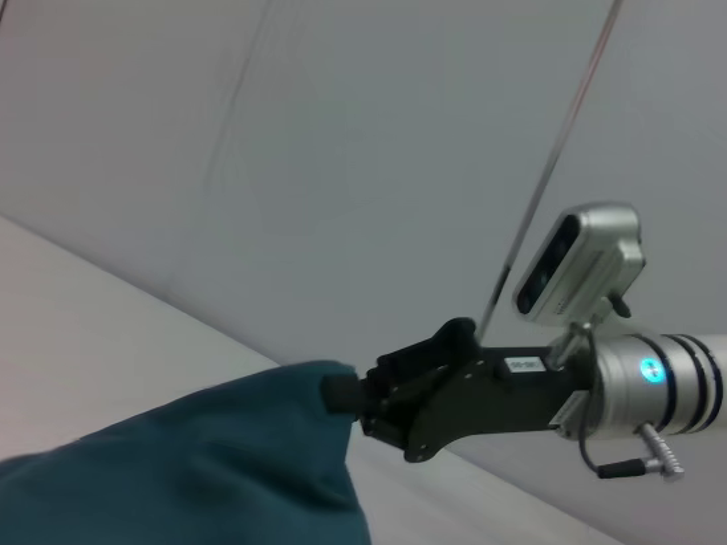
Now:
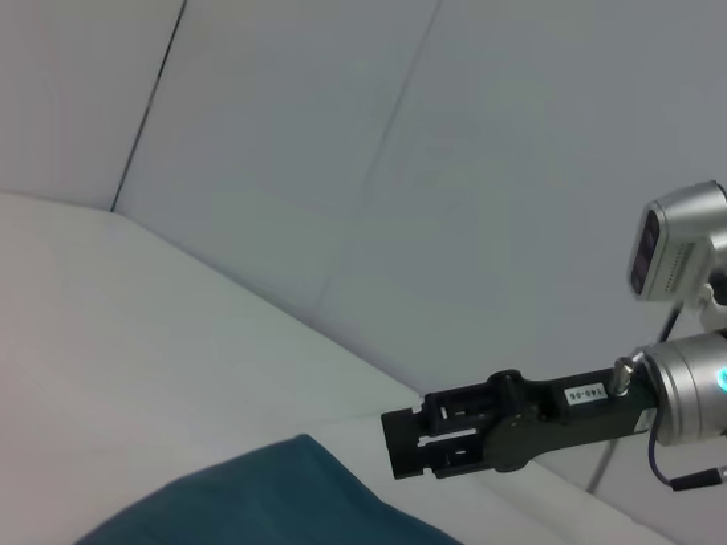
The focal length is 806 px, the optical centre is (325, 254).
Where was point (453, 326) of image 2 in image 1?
[304, 294]
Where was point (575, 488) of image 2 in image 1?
hidden
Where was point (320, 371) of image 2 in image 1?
[172, 346]
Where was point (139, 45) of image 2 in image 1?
out of view
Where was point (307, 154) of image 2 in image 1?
[153, 126]
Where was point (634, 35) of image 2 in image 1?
[463, 6]
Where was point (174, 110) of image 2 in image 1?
[10, 82]
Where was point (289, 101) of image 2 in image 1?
[133, 72]
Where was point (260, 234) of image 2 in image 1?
[108, 209]
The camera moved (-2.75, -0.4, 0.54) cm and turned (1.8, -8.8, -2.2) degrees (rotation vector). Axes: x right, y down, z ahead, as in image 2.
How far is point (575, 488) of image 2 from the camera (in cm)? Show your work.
Same point in image 1: hidden, so can't triangulate
Depth: about 81.6 cm
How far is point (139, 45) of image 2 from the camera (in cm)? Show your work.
Same point in image 1: out of view, so can't triangulate
Depth: about 112.8 cm
